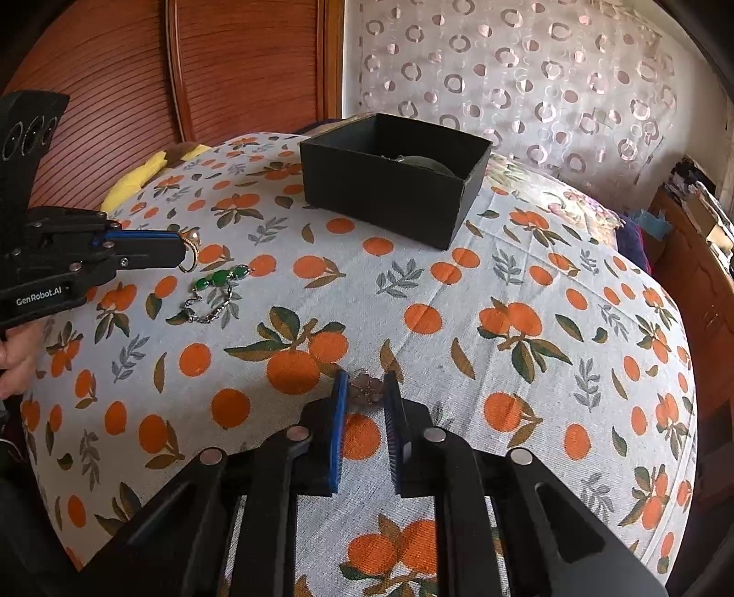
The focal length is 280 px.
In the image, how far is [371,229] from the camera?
0.20 metres

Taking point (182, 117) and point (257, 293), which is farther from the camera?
point (182, 117)

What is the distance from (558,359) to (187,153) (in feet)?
2.36

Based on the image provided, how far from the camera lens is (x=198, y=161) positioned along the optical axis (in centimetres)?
31.5

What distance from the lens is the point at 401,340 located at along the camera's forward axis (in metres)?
0.15

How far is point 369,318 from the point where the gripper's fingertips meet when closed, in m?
0.04

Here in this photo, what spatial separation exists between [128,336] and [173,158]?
1.750 ft

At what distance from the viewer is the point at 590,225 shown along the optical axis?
763 mm

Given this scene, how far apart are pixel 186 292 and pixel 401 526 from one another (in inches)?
7.25

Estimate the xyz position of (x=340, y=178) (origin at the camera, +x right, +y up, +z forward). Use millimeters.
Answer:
(-18, 96, 191)

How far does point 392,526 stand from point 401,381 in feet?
0.23

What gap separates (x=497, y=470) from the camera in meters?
0.07

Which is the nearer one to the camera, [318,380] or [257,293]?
[318,380]

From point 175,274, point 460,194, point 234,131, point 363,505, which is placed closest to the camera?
point 363,505

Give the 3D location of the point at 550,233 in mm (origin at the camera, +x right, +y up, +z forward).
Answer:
(176, 73, 221)

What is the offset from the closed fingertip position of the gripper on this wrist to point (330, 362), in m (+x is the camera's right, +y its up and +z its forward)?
(-0.018, 0.011, 0.009)

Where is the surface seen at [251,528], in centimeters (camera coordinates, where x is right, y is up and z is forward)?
(-2.4, -4.6, 4.2)

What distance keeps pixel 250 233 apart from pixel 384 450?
0.18 metres

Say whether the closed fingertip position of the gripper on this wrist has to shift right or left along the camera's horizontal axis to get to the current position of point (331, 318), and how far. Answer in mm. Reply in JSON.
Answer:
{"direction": "left", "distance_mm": 20}

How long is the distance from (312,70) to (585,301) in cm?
134.6

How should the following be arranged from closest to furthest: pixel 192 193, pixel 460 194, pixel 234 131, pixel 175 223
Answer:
1. pixel 460 194
2. pixel 175 223
3. pixel 192 193
4. pixel 234 131

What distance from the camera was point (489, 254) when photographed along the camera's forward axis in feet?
0.64

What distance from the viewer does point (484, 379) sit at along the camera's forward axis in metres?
0.13

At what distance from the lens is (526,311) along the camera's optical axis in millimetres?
162

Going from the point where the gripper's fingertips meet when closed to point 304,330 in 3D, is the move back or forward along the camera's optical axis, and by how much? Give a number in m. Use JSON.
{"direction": "forward", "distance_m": 0.020}

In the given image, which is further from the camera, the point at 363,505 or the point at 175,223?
the point at 175,223

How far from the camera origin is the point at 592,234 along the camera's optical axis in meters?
0.73
